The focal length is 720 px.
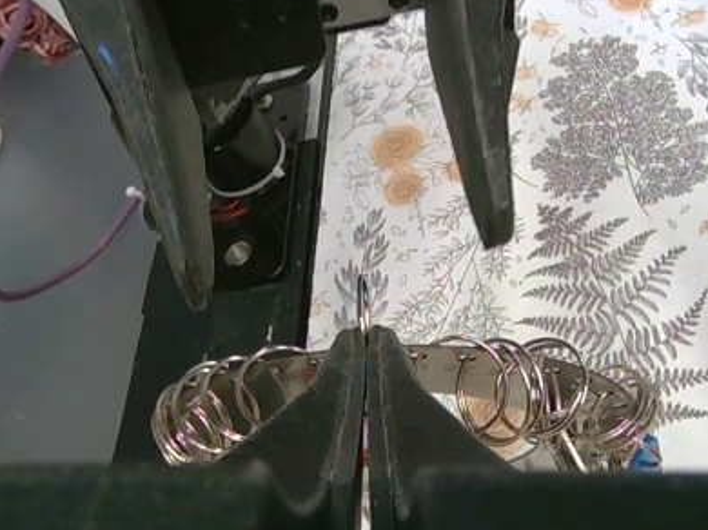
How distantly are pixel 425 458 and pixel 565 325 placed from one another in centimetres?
32.5

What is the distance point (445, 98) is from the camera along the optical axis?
165 millimetres

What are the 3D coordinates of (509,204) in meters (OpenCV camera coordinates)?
(0.031, -0.012, 0.140)

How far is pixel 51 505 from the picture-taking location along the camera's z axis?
3.3cm

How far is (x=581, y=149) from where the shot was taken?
44.8 cm

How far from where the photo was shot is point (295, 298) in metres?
0.47

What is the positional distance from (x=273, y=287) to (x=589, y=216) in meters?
0.21

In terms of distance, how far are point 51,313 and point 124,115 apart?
1.481 ft

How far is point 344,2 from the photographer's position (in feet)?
0.60

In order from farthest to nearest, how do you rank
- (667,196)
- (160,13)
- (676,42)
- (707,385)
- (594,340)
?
1. (676,42)
2. (667,196)
3. (594,340)
4. (707,385)
5. (160,13)

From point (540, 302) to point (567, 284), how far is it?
0.02 meters

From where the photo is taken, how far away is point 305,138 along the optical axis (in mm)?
548

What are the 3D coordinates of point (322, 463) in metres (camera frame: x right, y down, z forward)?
(-0.003, 0.022, 0.079)

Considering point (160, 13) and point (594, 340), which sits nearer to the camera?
point (160, 13)

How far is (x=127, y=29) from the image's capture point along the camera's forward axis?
13.6cm

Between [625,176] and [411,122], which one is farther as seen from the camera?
[411,122]

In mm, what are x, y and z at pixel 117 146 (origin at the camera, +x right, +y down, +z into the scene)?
(-210, -106, 636)

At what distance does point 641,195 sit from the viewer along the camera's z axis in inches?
16.29

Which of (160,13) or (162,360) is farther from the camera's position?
(162,360)

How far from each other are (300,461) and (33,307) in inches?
21.01

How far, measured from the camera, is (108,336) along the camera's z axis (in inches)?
20.07

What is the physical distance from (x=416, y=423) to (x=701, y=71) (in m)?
0.44

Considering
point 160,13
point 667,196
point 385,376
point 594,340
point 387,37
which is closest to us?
point 385,376
